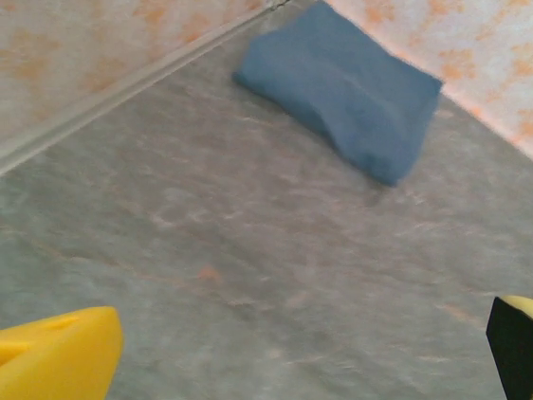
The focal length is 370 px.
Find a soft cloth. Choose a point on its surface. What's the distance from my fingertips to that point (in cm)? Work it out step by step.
Where the fingertips would meet: at (303, 317), depth ≈ 9.4 cm
Soft cloth: at (361, 98), depth ≈ 40.5 cm
Ahead = object depth - fingertip depth = 40.5 - 9.4 = 31.1 cm
Right of the fingertips ≈ 6.7 cm
Down from the fingertips ≈ -12.3 cm
Total distance = √(ahead² + right² + down²) = √(31.1² + 6.7² + (-12.3)²) = 34.1 cm
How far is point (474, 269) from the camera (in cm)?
39.4
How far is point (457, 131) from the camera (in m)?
0.515
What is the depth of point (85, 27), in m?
0.336
